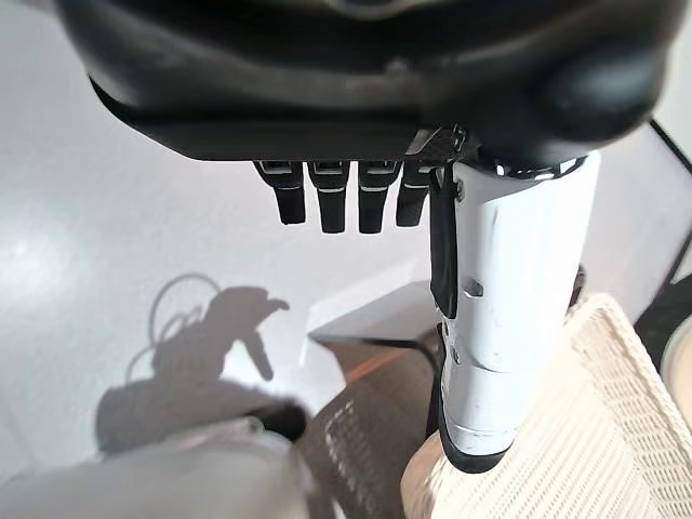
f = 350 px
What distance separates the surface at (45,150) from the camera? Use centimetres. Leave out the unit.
63.0
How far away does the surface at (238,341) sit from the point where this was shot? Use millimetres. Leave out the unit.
641
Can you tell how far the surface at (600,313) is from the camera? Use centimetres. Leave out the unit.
36.2
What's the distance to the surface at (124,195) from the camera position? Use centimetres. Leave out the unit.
65.3
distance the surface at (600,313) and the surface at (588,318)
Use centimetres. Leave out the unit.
1.3
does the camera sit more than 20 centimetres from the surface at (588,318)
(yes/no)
yes
